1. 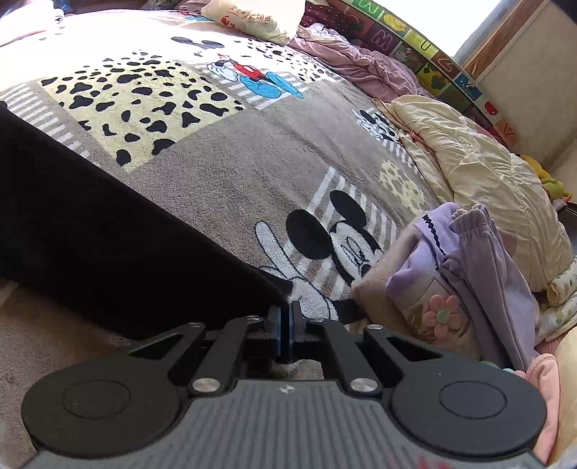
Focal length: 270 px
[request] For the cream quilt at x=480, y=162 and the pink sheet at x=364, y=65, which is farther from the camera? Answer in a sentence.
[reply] The pink sheet sits farther back.
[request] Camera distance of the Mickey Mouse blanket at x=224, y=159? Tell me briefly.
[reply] About 12.5 inches.
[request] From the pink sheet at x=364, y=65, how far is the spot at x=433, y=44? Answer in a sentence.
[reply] The distance is about 20.6 inches.
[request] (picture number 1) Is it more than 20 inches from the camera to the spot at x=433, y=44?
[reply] yep
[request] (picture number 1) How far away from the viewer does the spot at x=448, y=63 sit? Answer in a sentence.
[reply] Its depth is about 37.9 inches.
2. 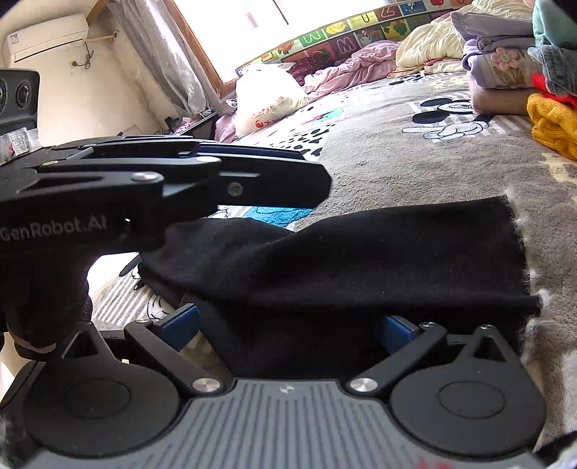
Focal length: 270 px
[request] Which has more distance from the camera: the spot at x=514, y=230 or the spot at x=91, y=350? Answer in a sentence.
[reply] The spot at x=514, y=230 is farther.
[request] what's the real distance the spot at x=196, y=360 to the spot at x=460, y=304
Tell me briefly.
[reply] Looks like 7.0 inches.
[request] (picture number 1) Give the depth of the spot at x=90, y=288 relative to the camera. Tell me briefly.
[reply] 5.8 inches.
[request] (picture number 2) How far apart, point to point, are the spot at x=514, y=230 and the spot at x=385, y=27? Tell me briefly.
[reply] About 67.1 inches.
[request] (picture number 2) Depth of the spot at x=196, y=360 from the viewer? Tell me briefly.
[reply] 7.2 inches from the camera.
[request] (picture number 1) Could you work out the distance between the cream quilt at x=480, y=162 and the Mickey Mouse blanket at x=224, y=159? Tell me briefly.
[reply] About 25.5 inches, straight-line.
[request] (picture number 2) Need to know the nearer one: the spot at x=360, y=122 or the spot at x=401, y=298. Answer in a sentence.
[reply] That's the spot at x=401, y=298.
